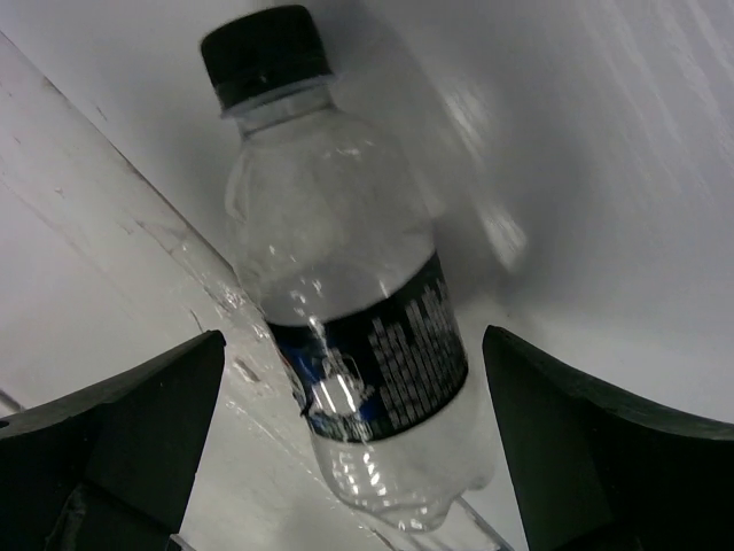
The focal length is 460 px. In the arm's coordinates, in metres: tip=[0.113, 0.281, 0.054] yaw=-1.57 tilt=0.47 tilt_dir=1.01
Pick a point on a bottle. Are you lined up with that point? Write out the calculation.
Bottle: pixel (337, 264)
Where the gripper would land: (353, 337)
Gap right in the picture ≈ 0.005 m (as if seen from straight overhead; perspective puts the point's pixel left of the landing spot)
Gap up in the picture ≈ 0.041 m
Picture right, in the arm's axes = (cos(yaw), sin(yaw)) = (cos(-1.57), sin(-1.57)) = (0.001, -1.000)
Picture up, in the arm's axes = (-sin(yaw), cos(yaw)) = (1.000, 0.001)
Move = gap right × picture right + gap up × picture up = 0.005 × (0.001, -1.000) + 0.041 × (1.000, 0.001) = (0.041, -0.005) m
Target = tip + move = (0.113, 0.281) + (0.041, -0.005) = (0.154, 0.276) m
Distance to move = √(0.041² + (-0.005)²) = 0.041 m
Lined up (within 0.02 m)? 0.041 ≥ 0.02, so no
